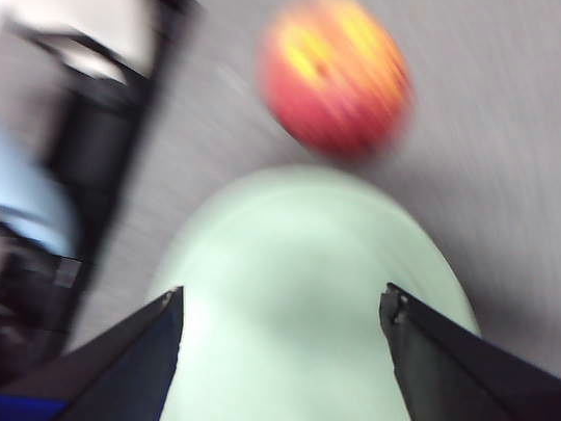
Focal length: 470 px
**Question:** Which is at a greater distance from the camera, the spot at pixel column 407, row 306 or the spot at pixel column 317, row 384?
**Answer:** My answer is the spot at pixel column 317, row 384.

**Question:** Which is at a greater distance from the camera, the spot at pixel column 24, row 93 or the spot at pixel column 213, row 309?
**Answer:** My answer is the spot at pixel column 24, row 93.

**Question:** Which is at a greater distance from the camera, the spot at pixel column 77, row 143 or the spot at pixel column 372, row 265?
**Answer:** My answer is the spot at pixel column 77, row 143.

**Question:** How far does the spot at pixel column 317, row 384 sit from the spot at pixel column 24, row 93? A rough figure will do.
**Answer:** The distance is about 47 cm.

